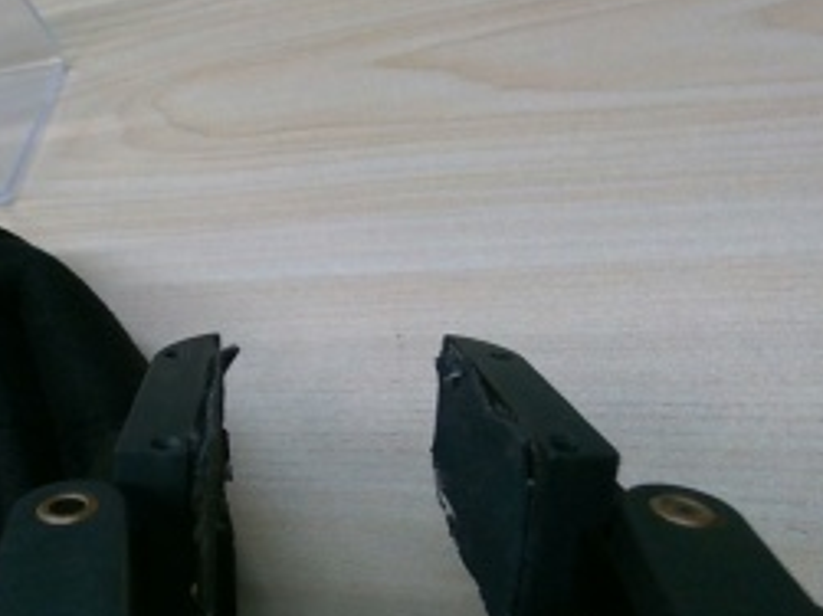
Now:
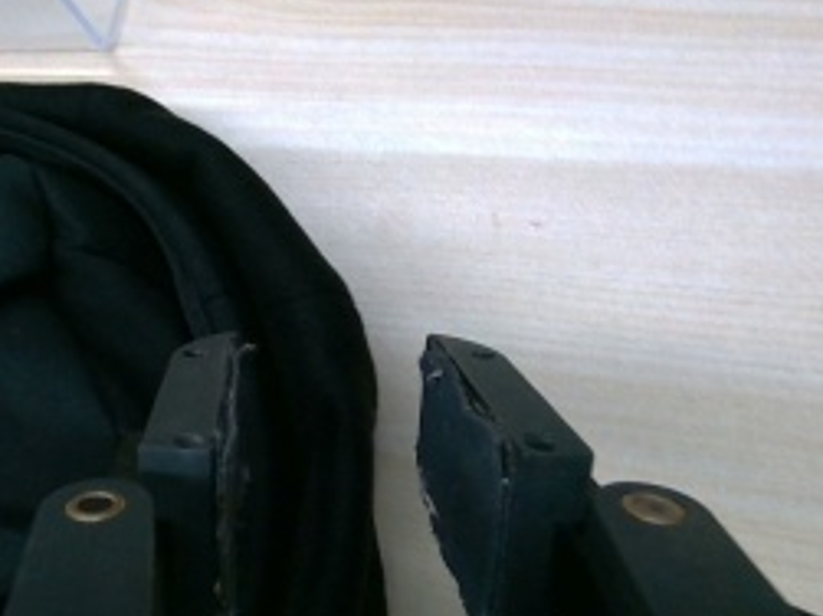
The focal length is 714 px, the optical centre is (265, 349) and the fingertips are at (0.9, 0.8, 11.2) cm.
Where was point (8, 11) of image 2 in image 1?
out of view
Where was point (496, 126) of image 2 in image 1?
[397, 240]
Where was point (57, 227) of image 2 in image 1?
out of view
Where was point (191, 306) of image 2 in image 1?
out of view
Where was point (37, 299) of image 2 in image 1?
out of view
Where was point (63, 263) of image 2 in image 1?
out of view
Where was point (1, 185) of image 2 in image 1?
out of view
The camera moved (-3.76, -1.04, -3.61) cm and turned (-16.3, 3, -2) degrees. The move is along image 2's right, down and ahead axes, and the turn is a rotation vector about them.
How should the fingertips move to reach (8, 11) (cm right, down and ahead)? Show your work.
Same point in image 1: out of view, so can't triangulate
Estimated depth ≈ 22.0 cm
Right of the camera = (x - centre x) × depth / focal length = (8 - 265) × 22.0 / 714 = -7.9 cm
Down from the camera = (y - centre y) × depth / focal length = (11 - 349) × 22.0 / 714 = -10.4 cm
Offset = (right, down, depth) - fingertips = (-7.9, -10.4, 22.0) - (0.9, 0.8, 11.2) = (-8.8, -11.2, 10.8) cm
Would the fingertips close on that exact spot? no
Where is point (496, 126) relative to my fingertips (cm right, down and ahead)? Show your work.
Same point in image 1: (397, 240)
Lens distortion: small
Corrected for the turn = (397, 240) rotated by (16.3, -3, 2) degrees = (376, 23)
Shift in x = 376 - 496 = -120 px
Pixels from centre = 376 - 265 = 111 px
Depth = (focal length × move right - pixels from centre × move ahead) / shift = (714 × (-3.76) - 111 × (-3.61)) / (-120) = (-2684.64 - (-400.71)) / (-120) = -2283.93 / (-120) = 19.0 cm
Right of the camera = (x - centre x) × depth / focal length = (496 - 265) × 19.0 / 714 = 6.1 cm
Down from the camera = (y - centre y) × depth / focal length = (126 - 349) × 19.0 / 714 = -5.9 cm
Offset = (right, down, depth) - fingertips = (6.1, -5.9, 19.0) - (0.9, 0.8, 11.2) = (5.2, -6.7, 7.8) cm
Would the fingertips close on that exact spot? no
